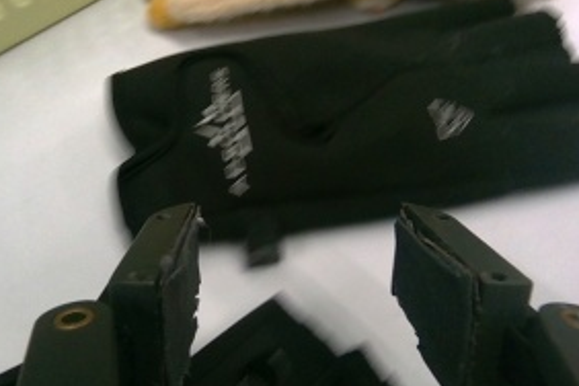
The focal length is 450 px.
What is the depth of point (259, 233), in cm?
15.2
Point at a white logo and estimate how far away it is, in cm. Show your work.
Pixel: (220, 126)
Edges: (205, 137), (247, 128)
Span in the image = √((247 - 205)² + (137 - 128)²) = 43 px
Real span ≈ 1.5 cm
Depth = focal length × real span / span in the image = 450 × 1.5 / 43 = 15.7 cm
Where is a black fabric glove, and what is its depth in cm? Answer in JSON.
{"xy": [432, 107], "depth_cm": 16.0}
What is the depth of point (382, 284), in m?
0.150
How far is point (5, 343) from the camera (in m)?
0.151
